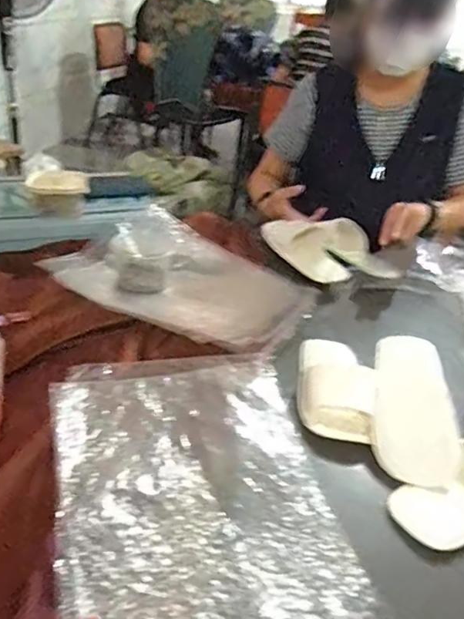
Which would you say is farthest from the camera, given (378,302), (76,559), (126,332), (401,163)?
(401,163)

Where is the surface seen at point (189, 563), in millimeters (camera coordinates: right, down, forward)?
(-43, 253, 537)

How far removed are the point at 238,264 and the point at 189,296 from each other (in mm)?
147

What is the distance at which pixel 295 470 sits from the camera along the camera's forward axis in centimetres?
64.7

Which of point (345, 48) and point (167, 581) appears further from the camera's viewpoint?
point (345, 48)

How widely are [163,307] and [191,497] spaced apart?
0.376 meters

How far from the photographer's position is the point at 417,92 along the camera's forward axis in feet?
3.664

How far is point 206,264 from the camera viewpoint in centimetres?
100.7

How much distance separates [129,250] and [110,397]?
1.226 feet

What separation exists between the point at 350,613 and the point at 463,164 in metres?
0.972

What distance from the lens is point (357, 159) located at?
1.214 m

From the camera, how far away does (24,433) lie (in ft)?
2.154

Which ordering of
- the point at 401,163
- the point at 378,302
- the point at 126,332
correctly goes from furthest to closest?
the point at 401,163 > the point at 378,302 > the point at 126,332

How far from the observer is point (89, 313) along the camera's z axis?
2.802 ft

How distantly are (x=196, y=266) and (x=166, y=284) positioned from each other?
70mm

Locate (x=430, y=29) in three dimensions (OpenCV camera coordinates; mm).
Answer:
(359, -507, 1018)

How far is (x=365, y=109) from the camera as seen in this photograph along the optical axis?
1160 millimetres

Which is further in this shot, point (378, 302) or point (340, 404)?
point (378, 302)

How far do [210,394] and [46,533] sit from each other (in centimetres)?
26.7

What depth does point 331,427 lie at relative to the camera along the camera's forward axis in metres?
0.707

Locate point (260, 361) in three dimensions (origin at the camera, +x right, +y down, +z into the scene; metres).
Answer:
(0.040, 0.074, 0.772)

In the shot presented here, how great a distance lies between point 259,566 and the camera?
1.812ft

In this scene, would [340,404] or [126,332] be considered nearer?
[340,404]
